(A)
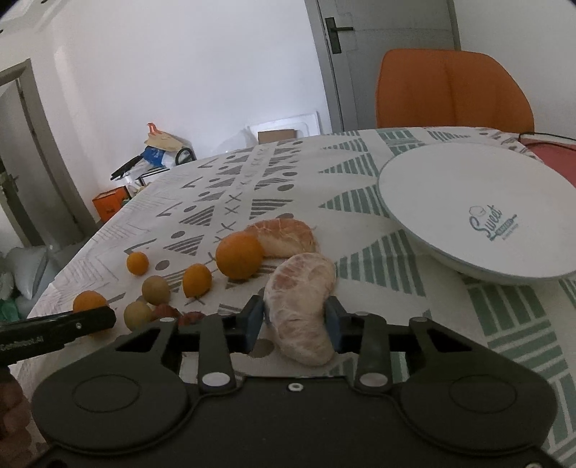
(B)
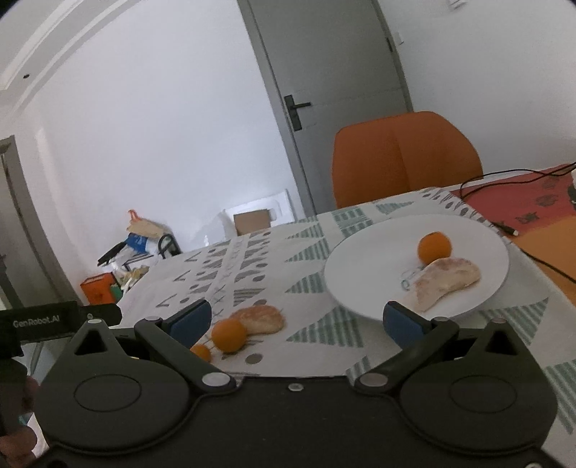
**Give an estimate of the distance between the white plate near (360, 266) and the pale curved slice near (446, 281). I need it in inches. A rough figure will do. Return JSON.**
{"estimate_in": 4}

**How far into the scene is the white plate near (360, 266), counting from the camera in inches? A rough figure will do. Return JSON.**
{"estimate_in": 13}

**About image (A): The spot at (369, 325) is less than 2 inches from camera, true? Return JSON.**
{"estimate": false}

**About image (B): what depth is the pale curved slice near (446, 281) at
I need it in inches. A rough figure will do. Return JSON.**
{"estimate_in": 9}

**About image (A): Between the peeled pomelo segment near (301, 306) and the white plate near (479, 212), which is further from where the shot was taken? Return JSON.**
{"estimate": "white plate"}

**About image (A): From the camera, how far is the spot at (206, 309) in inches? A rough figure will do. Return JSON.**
{"estimate_in": 8}

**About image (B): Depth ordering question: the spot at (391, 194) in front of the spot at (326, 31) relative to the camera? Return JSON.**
{"estimate": true}

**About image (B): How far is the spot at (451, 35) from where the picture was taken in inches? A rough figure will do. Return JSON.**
{"estimate_in": 30}

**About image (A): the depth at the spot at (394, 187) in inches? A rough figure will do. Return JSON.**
{"estimate_in": 9}

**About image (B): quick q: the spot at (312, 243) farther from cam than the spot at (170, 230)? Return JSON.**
{"estimate": false}

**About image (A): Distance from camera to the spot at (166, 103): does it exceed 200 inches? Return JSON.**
{"estimate": false}

